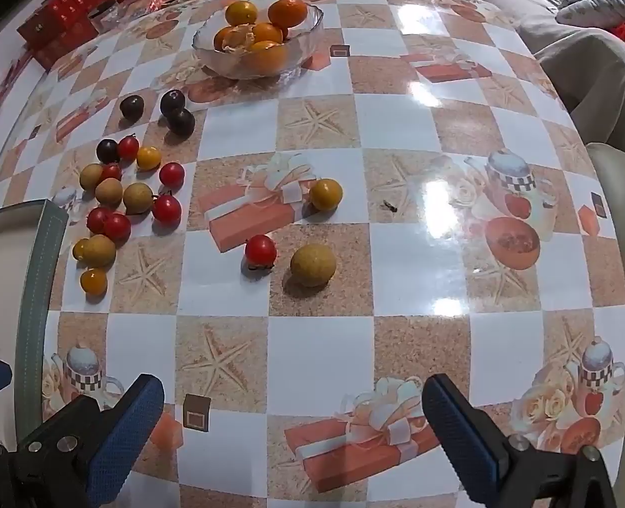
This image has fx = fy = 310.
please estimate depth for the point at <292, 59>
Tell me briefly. The camera is 9.2 inches from the point at <292, 59>.
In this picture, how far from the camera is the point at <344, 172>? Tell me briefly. The camera is 8.8 inches from the point at <344, 172>.
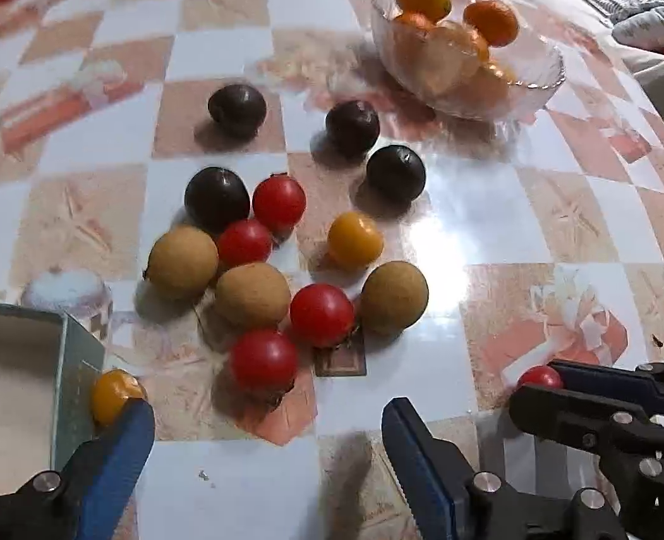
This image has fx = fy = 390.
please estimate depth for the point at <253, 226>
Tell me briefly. The camera is 5.6 inches from the point at <253, 226>.
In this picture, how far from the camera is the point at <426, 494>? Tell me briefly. The camera is 2.9 inches from the point at <426, 494>.
